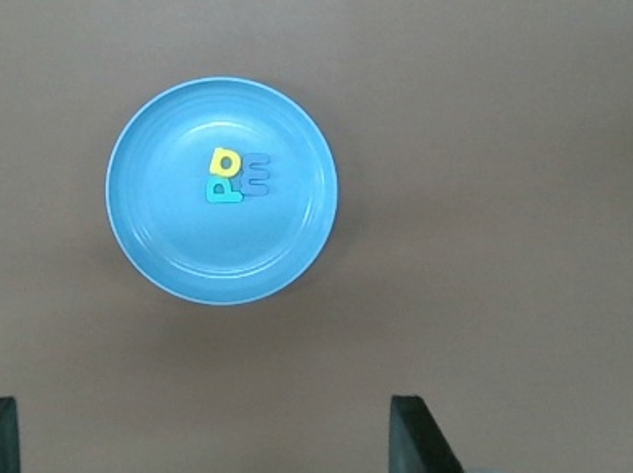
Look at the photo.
the blue plate at x=220, y=173 distance (gripper tips) - 39.1 cm.
